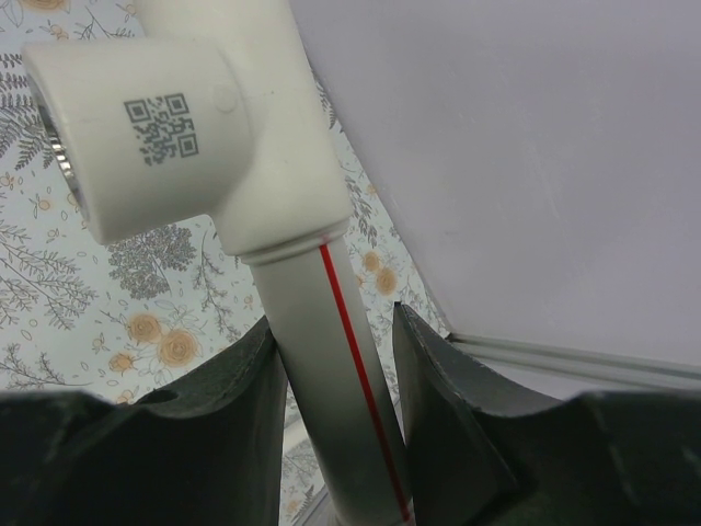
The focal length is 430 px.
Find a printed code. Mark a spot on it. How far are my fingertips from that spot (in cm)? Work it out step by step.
Where the fingertips would meet: pixel (342, 315), depth ≈ 14.9 cm
Printed code: pixel (161, 121), depth ≈ 7.5 cm
Ahead = object depth - fingertip depth = 7.5 - 14.9 = -7.4 cm
Right of the fingertips ≈ -3.1 cm
Down from the fingertips ≈ -4.3 cm
Total distance = sqrt(ahead^2 + right^2 + down^2) = sqrt((-7.4)^2 + (-3.1)^2 + (-4.3)^2) = 9.1 cm
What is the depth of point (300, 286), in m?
0.102
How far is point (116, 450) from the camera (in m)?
0.039
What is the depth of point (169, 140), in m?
0.076
